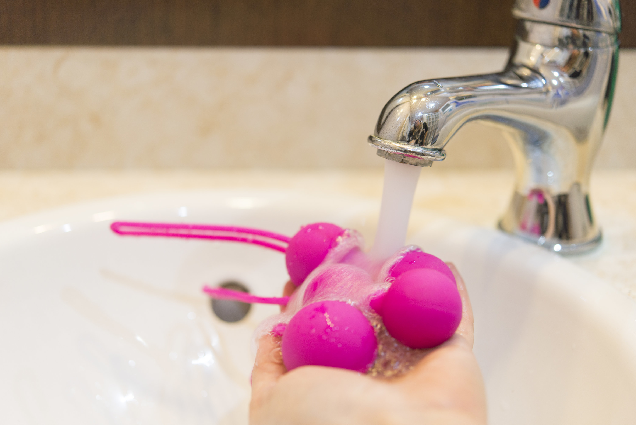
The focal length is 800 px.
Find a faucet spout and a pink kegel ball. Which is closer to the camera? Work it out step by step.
Faucet spout: at (529, 120), depth ≈ 37.0 cm
Pink kegel ball: at (329, 338), depth ≈ 28.8 cm
Compare the depths: 28.8 < 37.0
Answer: pink kegel ball
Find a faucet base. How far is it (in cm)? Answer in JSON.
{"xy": [559, 243], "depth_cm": 40.4}
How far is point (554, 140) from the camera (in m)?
0.39
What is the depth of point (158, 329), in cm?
41.1
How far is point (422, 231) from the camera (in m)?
0.41
